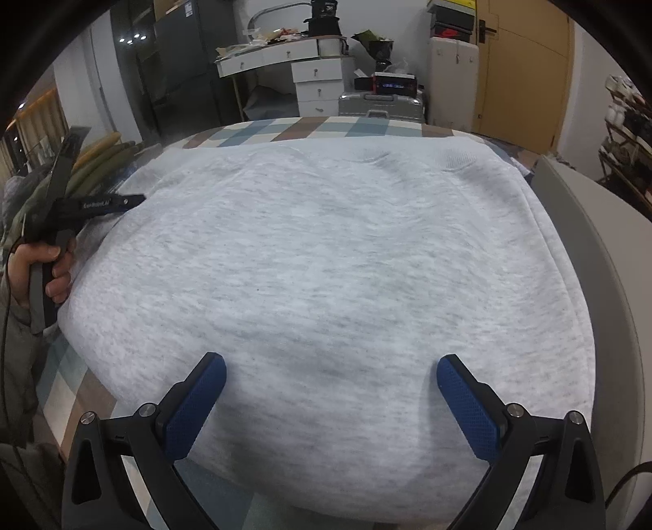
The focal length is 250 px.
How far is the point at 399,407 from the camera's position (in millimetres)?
98

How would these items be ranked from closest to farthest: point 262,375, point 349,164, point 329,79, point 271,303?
1. point 262,375
2. point 271,303
3. point 349,164
4. point 329,79

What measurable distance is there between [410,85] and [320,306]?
4.435 ft

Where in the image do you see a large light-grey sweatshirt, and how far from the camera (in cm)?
(334, 261), 14.6 cm

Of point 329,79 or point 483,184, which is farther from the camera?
point 329,79

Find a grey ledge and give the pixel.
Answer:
(607, 253)

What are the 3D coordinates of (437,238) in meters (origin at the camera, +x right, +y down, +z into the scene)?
(0.066, -0.027, 0.148)

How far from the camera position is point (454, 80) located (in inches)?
36.86

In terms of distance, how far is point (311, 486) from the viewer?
7.8cm

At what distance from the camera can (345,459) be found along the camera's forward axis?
0.279 feet

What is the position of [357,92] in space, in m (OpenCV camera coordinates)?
(0.131, -1.035, 1.095)

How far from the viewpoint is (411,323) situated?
0.119 m

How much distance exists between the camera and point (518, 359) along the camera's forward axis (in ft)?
0.339

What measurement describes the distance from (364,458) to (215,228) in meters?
0.172

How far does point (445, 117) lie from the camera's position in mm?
1129

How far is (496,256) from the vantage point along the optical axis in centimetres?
14.7

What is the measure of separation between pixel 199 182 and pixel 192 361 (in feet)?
0.635

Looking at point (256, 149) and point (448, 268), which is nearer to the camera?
point (448, 268)

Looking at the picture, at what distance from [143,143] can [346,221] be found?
492 millimetres
